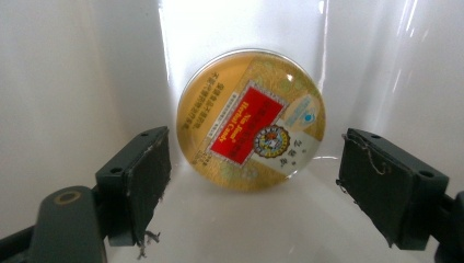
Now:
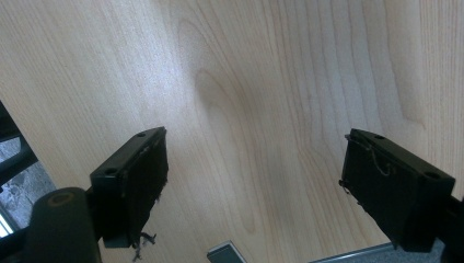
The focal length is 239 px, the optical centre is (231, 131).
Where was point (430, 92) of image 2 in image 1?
out of view
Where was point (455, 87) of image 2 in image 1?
out of view
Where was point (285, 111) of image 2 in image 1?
out of view
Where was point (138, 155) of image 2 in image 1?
on the gripper
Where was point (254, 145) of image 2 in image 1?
out of view
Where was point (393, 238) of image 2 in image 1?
on the gripper
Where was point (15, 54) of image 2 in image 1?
hidden
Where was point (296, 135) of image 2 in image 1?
out of view
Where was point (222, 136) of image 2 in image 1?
out of view
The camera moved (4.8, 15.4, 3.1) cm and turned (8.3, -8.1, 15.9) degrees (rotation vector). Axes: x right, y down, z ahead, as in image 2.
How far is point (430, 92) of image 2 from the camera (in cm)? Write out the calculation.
In image 1: out of view, so can't triangulate
Depth ≈ 15.1 cm
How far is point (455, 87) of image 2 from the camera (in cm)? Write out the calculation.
In image 1: out of view, so can't triangulate
Depth ≈ 15.0 cm
